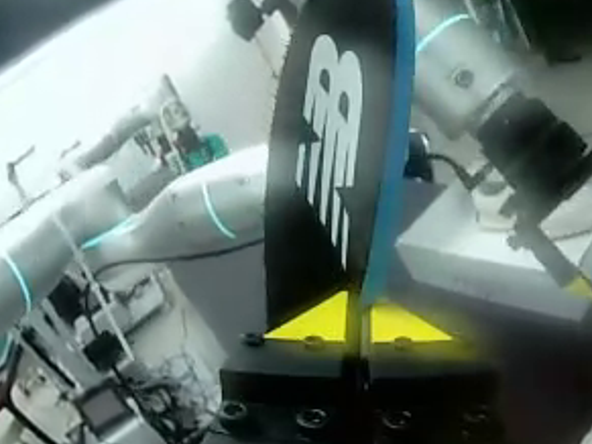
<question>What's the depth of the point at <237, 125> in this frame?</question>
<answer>4.70 m</answer>
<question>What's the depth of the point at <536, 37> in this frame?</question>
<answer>3.09 m</answer>
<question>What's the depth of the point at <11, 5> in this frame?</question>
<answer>3.31 m</answer>
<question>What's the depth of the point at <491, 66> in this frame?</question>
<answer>0.31 m</answer>
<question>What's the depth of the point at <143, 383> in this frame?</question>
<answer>2.28 m</answer>
